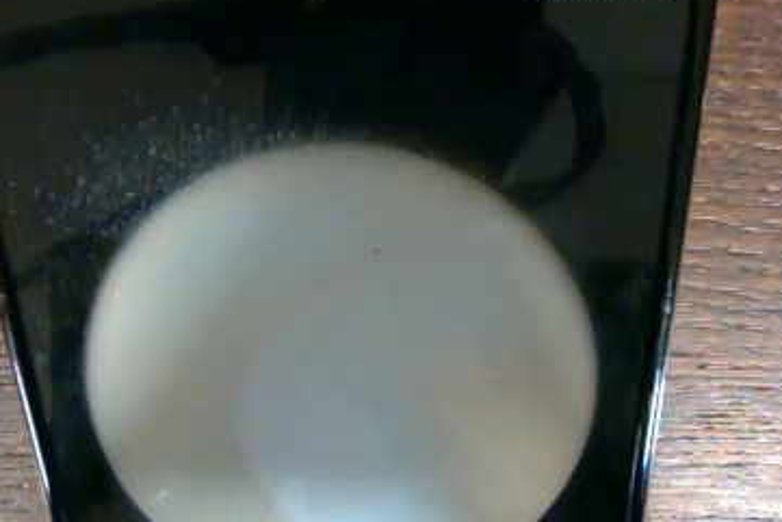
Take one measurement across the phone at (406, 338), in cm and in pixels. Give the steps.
Actual size ≈ 7.7 cm
Edge pixels: (7, 338), (666, 338)
Size in pixels = 666 − 7 = 659 px
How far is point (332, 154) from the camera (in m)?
0.074
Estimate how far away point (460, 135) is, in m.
0.073
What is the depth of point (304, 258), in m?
0.077
